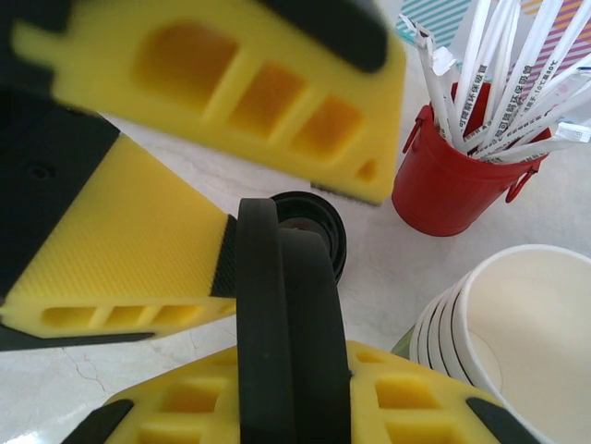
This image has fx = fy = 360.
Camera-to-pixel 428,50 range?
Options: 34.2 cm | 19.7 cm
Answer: 19.7 cm
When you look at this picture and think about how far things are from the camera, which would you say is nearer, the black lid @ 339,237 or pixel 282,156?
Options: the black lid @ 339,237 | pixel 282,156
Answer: pixel 282,156
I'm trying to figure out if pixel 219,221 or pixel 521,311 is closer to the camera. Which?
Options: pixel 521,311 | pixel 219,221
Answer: pixel 219,221
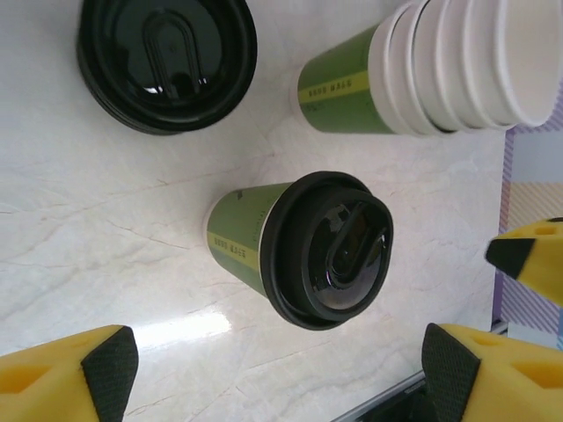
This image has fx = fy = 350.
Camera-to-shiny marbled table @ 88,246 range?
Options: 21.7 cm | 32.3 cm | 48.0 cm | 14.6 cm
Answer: 21.7 cm
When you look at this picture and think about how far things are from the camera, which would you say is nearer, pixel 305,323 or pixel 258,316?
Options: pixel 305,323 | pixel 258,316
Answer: pixel 305,323
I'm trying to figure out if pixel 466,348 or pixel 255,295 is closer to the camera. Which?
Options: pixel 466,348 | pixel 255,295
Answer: pixel 466,348
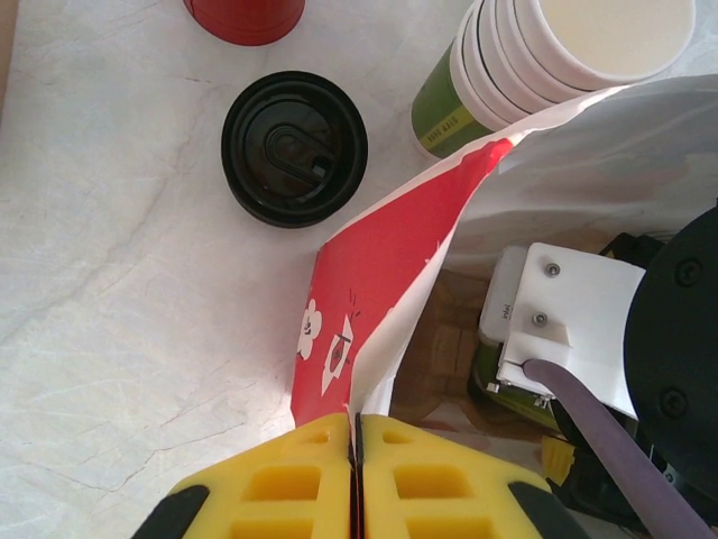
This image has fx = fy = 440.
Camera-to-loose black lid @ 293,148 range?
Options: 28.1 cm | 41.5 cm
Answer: 28.1 cm
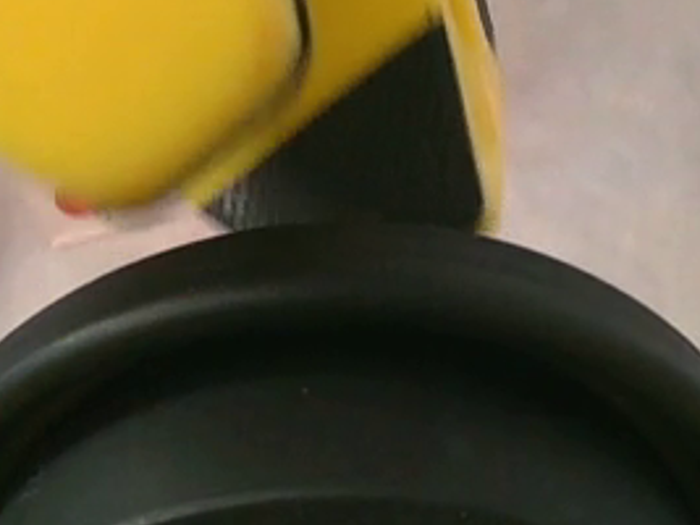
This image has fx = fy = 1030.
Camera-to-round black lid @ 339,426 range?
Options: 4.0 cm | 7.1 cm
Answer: 7.1 cm
